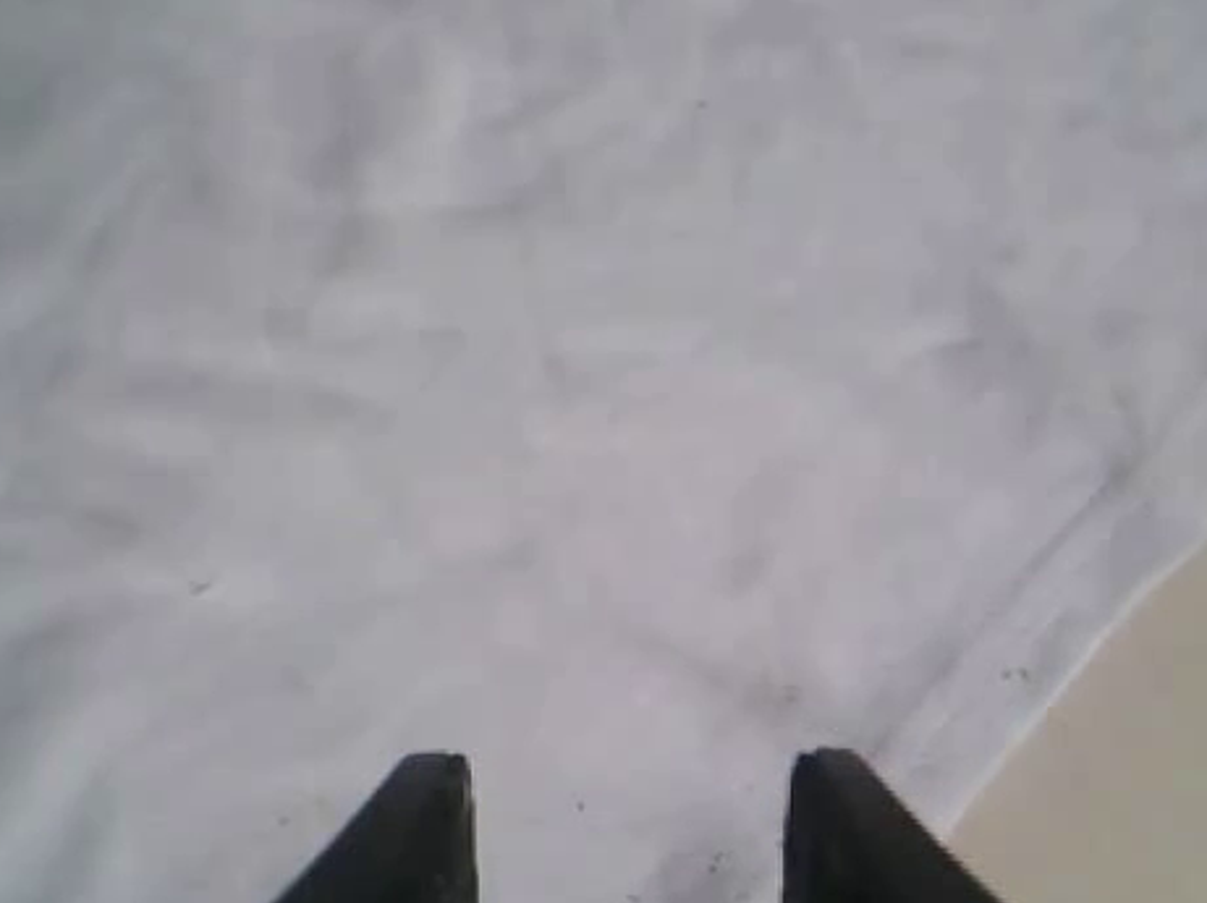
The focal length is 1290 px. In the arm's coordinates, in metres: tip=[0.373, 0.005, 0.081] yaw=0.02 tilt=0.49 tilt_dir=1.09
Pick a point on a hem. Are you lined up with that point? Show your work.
Hem: pixel (1103, 543)
Going straight down, the gripper lands at: (469, 723)
Error right in the image ≈ 0.126 m
Error up in the image ≈ 0.034 m
Image right, in the arm's axes = (cos(yaw), sin(yaw)) = (cos(0.02), sin(0.02)) = (1.000, 0.020)
Image up, in the arm's axes = (-sin(yaw), cos(yaw)) = (-0.020, 1.000)
Move = error right × image right + error up × image up = 0.126 × (1.000, 0.020) + 0.034 × (-0.020, 1.000) = (0.125, 0.037) m
New position = tip + move = (0.373, 0.005) + (0.125, 0.037) = (0.498, 0.042) m
Distance to move = √(0.125² + 0.037²) = 0.130 m
Lined up (within 0.02 m)? 0.130 ≥ 0.02, so no
